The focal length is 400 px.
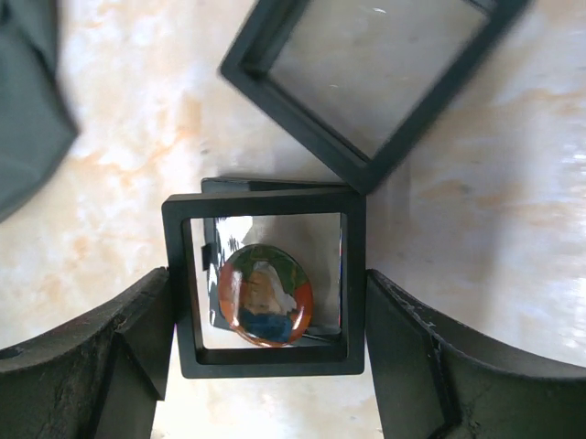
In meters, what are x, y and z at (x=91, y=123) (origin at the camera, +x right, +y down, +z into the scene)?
(-0.106, -0.050, 0.203)

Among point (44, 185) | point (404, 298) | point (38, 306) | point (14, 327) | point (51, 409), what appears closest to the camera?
point (51, 409)

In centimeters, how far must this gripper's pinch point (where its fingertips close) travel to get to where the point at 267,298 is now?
1.1

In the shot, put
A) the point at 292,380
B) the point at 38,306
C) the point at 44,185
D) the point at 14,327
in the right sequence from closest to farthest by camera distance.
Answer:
the point at 292,380
the point at 44,185
the point at 38,306
the point at 14,327

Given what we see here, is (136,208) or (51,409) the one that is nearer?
(51,409)

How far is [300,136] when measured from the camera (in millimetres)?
137

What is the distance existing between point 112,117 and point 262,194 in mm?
111

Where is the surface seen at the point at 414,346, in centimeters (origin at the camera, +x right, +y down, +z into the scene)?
(2.7, 2.9, 9.0)

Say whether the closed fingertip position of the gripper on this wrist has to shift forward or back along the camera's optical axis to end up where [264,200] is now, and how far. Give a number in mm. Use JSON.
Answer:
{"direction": "back", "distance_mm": 19}

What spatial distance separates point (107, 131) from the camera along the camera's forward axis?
0.199 meters

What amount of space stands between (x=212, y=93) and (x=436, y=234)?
0.107 m

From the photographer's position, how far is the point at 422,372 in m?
0.085

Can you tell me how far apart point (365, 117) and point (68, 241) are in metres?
0.192

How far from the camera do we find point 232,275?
15.4cm

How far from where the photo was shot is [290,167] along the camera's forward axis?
0.161 meters

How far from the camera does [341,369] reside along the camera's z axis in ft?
0.471

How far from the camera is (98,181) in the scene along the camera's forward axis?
8.27 inches

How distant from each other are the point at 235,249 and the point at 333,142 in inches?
2.27

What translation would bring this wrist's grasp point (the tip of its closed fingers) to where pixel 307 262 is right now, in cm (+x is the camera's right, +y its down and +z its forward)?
(1.4, -0.4, 1.2)

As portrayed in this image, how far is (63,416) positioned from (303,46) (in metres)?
0.134

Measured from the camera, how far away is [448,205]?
0.455 feet

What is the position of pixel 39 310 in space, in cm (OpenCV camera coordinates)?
(-17.3, 6.2, 26.2)

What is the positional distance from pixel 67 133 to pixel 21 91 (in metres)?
0.029

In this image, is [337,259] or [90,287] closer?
[337,259]

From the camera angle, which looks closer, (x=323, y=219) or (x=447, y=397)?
(x=447, y=397)

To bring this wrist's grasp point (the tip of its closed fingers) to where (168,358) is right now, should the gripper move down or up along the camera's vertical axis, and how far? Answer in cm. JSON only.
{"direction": "down", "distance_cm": 2.2}

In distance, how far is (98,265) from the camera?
22.5 cm
